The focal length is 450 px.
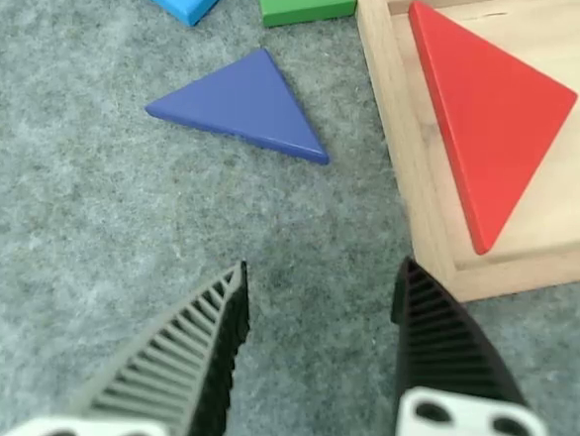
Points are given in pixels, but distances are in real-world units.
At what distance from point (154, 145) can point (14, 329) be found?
60 millimetres

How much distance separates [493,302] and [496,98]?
0.058m

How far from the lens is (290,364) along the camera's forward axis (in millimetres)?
115

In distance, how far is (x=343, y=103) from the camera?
13.3 centimetres

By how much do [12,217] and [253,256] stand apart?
6.7 cm

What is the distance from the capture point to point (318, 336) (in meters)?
0.116

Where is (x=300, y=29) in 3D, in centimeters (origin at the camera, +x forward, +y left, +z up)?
(13.9, -0.3, 5.9)

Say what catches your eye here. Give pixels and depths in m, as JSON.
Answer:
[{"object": "tray", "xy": [422, 226], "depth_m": 0.119}, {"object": "purple triangle", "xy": [243, 107], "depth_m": 0.128}]

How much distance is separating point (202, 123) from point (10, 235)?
2.36 inches

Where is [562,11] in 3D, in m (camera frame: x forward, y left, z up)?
(0.140, -0.085, 0.064)

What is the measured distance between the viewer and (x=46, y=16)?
136 millimetres

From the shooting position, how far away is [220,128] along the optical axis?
12.6 centimetres

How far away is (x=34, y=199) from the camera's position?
0.125m

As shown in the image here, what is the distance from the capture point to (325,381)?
0.114 m

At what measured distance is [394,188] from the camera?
0.126m
